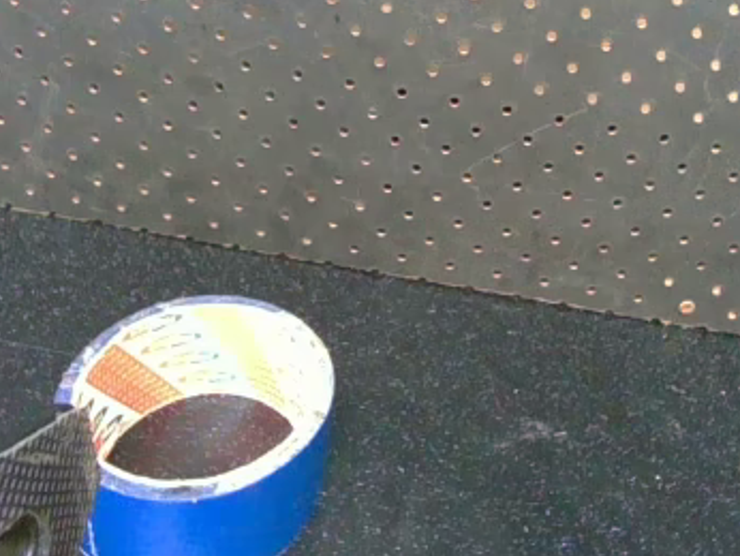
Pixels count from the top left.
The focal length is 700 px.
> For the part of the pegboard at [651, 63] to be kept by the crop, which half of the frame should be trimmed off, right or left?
Left
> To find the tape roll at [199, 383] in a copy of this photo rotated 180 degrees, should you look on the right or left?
Right
